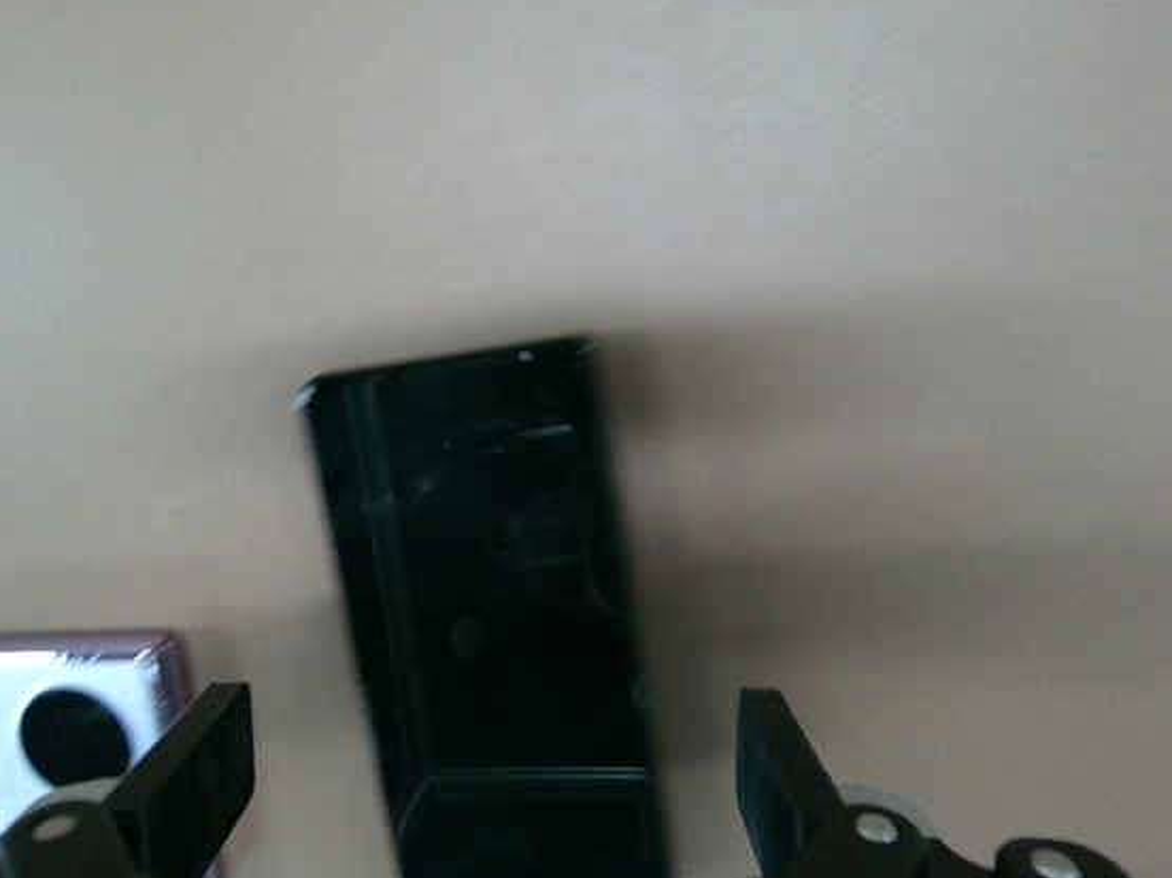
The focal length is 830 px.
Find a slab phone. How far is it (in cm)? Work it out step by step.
Position in the image: (490, 619)
Opposite edges: (354, 656), (631, 612)
Apparent span = sqrt((631 - 354)^2 + (656 - 612)^2) = 280 px
Actual span: about 6.9 cm
Distance from the camera = focal length * actual span / apparent span = 830 * 6.9 / 280 = 20.5 cm
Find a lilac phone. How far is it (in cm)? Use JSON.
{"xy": [43, 736], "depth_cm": 21.3}
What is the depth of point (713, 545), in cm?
19.9
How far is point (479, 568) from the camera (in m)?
0.195
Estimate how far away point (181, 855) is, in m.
0.122
